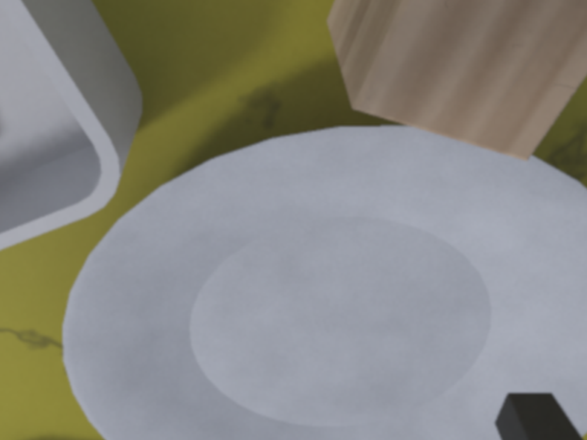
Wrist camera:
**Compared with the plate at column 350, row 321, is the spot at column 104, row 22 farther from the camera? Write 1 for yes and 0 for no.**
0

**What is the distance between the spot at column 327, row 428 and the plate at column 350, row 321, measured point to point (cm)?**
6.3 centimeters

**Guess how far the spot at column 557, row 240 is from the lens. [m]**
0.186 meters

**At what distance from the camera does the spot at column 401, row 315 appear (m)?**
0.218 meters

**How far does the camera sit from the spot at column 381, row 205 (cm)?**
18.6 centimeters

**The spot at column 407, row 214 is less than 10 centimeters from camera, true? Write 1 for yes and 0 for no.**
0

